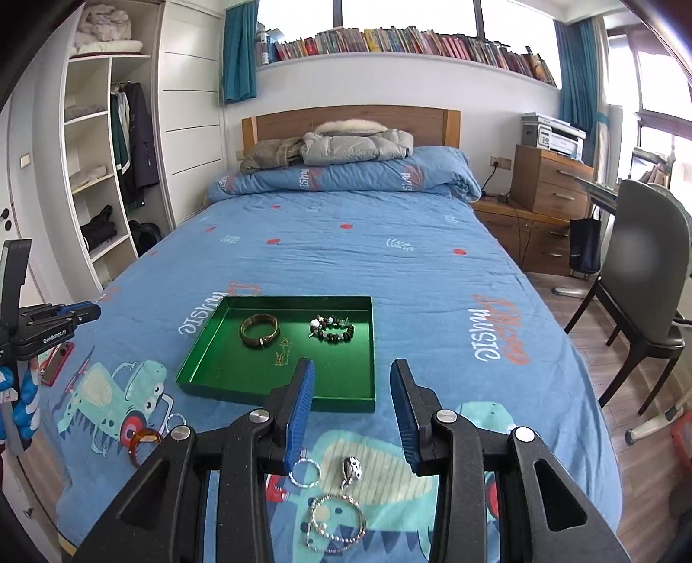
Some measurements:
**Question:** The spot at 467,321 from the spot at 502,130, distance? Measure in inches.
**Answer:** 70.0 inches

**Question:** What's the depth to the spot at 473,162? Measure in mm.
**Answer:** 1612 millimetres

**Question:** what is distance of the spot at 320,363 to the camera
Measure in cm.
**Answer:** 40.7 centimetres

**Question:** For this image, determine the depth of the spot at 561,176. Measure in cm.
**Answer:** 117.8 centimetres

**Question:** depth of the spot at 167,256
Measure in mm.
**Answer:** 794 millimetres

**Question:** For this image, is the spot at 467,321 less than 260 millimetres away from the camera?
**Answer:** no

